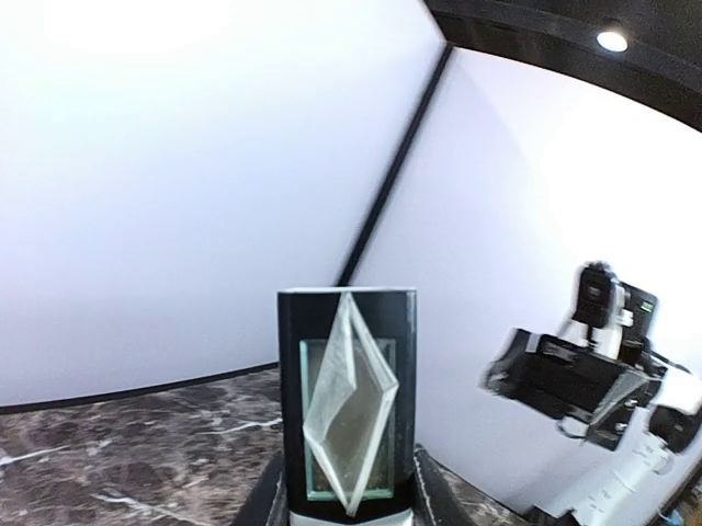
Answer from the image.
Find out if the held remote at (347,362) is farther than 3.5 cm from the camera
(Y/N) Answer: Y
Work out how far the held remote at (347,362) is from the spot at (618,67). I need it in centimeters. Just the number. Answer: 333.9
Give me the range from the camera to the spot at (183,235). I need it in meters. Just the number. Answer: 0.571
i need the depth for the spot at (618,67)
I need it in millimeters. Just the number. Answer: 2098
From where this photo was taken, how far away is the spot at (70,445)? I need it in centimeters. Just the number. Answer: 40.3
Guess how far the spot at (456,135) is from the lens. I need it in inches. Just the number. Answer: 33.8
